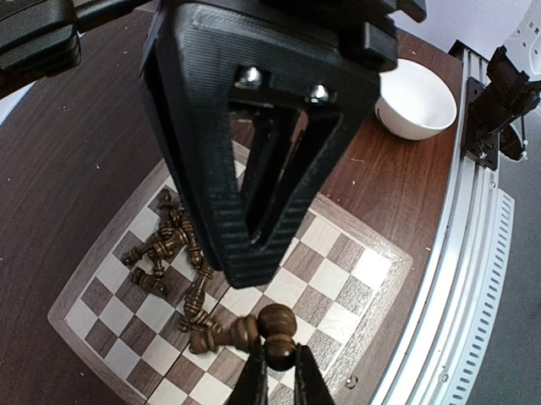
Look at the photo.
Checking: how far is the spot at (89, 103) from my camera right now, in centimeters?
Roughly 34.4 centimeters from the viewpoint.

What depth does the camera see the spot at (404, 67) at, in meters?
The camera is 0.326 meters from the spot at (404, 67).

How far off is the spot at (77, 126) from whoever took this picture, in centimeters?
About 33.0 centimeters.

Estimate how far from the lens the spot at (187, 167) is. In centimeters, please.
Estimated at 7.2 centimeters.

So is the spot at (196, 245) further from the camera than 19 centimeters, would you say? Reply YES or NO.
YES.

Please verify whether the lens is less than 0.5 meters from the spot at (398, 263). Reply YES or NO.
YES.

